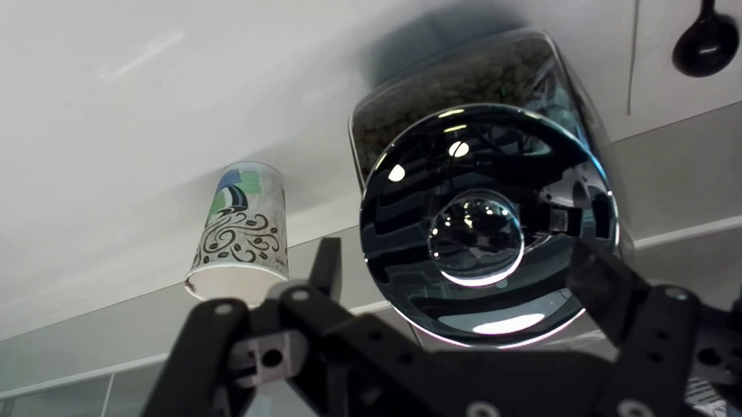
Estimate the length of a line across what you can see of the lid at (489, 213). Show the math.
True size ~ 12.3 cm
Opposite edges: (428, 332), (541, 116)
Apparent size = sqrt((541 - 428)**2 + (332 - 116)**2) = 244 px
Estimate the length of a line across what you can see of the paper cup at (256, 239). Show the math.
True size ~ 7.2 cm
Opposite edges: (206, 222), (287, 250)
Apparent size = sqrt((287 - 206)**2 + (250 - 222)**2) = 86 px
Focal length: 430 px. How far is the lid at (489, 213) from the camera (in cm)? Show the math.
Depth = focal length * true size / apparent size = 430 * 12.3 / 244 = 21.7 cm
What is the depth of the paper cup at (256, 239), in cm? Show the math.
Depth = focal length * true size / apparent size = 430 * 7.2 / 86 = 36.0 cm
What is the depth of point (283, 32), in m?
0.285
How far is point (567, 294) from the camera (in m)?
0.207
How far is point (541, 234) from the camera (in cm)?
20.4
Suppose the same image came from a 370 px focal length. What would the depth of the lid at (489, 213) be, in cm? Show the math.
Depth = focal length * true size / apparent size = 370 * 12.3 / 244 = 18.7 cm
